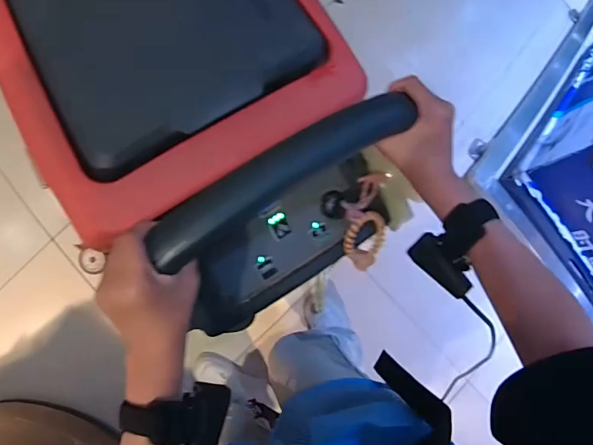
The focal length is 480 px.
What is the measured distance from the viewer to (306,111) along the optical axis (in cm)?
51.2

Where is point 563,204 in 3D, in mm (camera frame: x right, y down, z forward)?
(826, -33, 1298)

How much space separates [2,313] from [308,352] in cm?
95.3

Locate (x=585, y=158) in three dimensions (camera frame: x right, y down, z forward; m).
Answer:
(0.767, -0.144, 1.081)

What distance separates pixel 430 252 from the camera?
0.435 meters

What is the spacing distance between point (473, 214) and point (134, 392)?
316 mm

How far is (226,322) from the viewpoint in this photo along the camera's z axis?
0.513 metres

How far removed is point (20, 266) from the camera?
48.14 inches

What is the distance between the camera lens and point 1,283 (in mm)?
1198

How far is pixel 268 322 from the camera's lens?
4.281 feet

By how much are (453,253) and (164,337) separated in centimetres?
25.7

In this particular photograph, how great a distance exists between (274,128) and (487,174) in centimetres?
106.0

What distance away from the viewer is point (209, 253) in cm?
48.6

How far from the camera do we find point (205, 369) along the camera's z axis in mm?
1195

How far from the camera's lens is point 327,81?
52.6cm

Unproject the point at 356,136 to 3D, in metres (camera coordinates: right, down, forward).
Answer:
(0.049, -0.069, 0.381)
